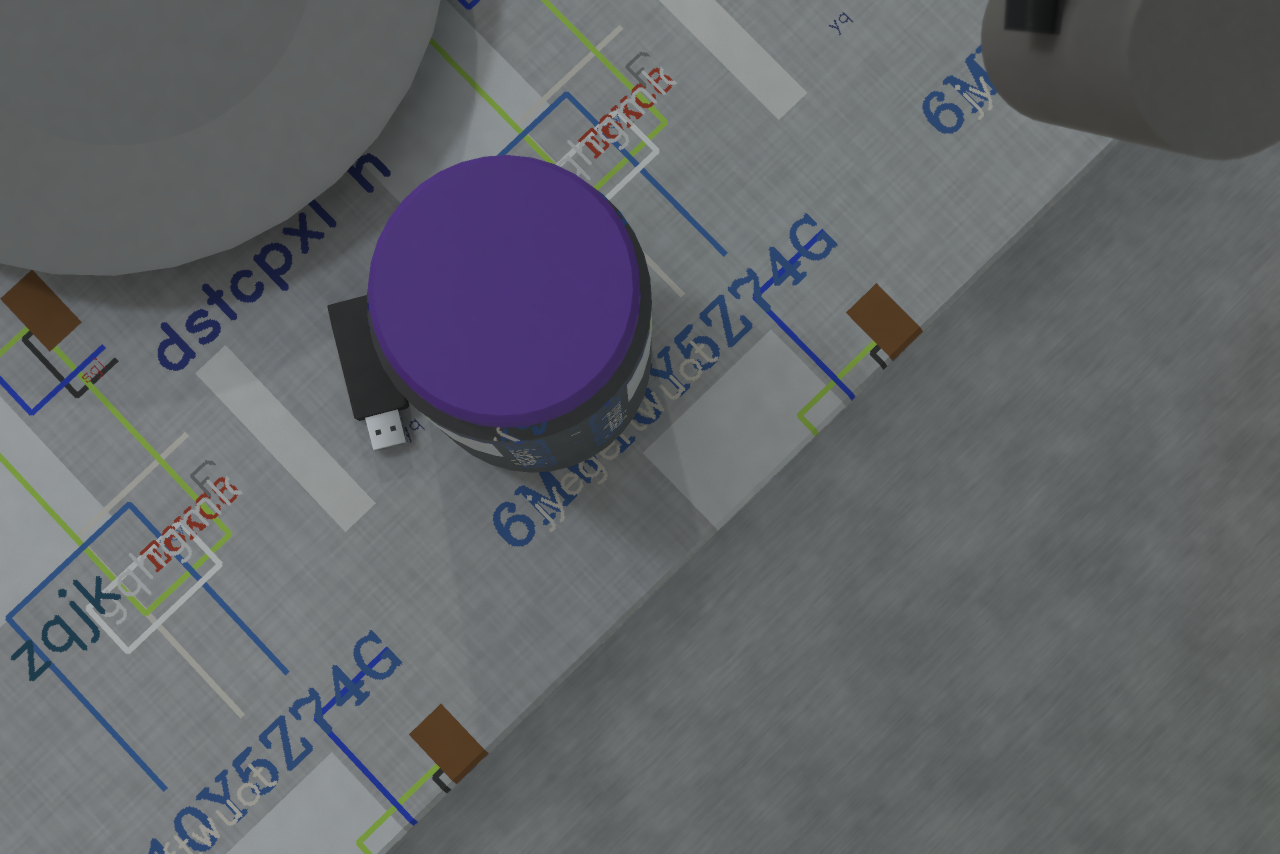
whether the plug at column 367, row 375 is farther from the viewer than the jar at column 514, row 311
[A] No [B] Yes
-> B
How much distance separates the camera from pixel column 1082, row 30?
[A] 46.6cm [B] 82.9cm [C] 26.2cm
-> C
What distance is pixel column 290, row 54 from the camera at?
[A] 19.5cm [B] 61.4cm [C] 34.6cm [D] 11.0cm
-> B
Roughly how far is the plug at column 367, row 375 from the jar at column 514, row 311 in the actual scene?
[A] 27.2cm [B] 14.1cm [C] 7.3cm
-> B
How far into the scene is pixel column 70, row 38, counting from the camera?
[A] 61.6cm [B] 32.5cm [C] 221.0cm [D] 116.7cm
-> A
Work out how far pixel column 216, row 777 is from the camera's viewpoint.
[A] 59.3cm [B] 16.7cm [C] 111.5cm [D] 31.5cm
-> A
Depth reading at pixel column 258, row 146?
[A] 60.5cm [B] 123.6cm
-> A
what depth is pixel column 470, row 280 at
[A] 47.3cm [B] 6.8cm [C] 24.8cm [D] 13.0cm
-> A
